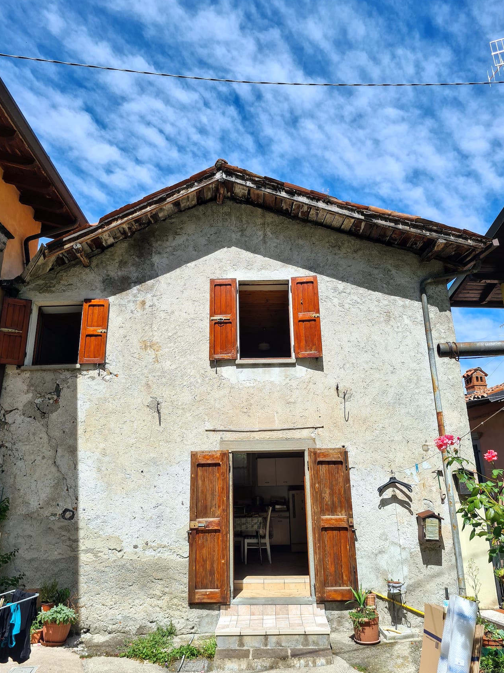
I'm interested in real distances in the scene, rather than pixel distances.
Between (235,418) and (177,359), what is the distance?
50.7 inches

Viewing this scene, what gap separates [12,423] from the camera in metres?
6.70

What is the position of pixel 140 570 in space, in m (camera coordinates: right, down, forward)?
(-1.55, 3.25, 6.15)

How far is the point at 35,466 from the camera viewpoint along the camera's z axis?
6.53 metres

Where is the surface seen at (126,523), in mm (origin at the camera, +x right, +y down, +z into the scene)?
(-1782, 2659, 6283)

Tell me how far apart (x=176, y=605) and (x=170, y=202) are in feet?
19.6

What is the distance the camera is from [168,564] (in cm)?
616

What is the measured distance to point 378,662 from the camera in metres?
5.34

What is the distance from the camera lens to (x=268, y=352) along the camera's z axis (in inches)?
457

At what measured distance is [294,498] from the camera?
10.5 metres

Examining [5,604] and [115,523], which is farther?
[115,523]

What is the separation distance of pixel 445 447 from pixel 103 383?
16.1ft

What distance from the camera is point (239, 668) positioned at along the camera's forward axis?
527 cm

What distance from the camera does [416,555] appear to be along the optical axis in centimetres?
620

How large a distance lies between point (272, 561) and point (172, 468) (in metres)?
3.78

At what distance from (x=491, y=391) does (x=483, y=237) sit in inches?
238

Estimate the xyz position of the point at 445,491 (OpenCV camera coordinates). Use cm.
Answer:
(279, 223, 638)

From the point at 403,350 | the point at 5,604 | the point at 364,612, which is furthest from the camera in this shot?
the point at 403,350

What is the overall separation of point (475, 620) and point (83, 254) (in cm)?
699

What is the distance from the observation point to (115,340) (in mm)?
7061

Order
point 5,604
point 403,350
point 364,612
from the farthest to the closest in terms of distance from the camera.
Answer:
point 403,350 > point 364,612 > point 5,604
